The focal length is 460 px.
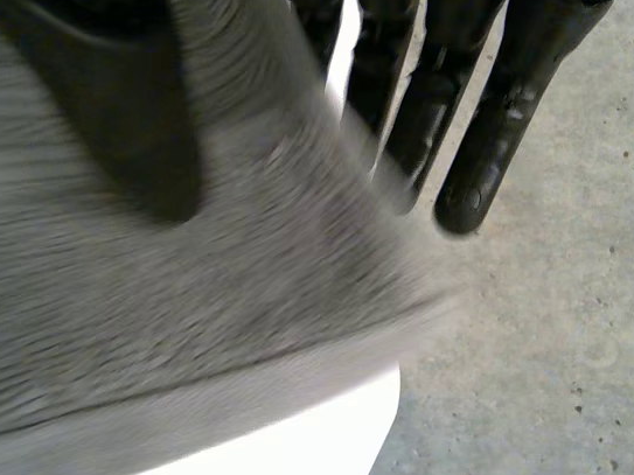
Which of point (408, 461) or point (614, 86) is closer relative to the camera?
point (614, 86)

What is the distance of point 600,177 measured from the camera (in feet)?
1.55

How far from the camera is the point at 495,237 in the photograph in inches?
20.74

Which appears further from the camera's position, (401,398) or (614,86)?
(401,398)

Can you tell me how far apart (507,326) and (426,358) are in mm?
109

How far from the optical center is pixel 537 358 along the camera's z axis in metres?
0.53

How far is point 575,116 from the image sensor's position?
47.1cm

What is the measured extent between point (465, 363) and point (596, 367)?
0.463ft

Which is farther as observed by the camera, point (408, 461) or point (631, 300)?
point (408, 461)

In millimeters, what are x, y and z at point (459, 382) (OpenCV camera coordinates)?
(179, 182, 578)

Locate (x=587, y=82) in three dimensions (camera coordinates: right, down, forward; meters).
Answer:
(0.274, -0.157, 0.461)

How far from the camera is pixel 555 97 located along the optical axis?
475 mm

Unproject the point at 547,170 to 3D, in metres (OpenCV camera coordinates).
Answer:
(0.247, -0.072, 0.492)

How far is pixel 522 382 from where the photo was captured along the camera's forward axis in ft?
1.79

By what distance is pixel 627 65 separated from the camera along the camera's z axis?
44.4cm

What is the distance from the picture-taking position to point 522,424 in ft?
1.82

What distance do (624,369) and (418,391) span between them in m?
0.23

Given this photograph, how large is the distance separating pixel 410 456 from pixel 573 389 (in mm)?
232

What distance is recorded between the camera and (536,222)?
507 mm

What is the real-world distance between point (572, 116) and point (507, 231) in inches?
5.41

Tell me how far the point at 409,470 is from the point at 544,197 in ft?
1.33
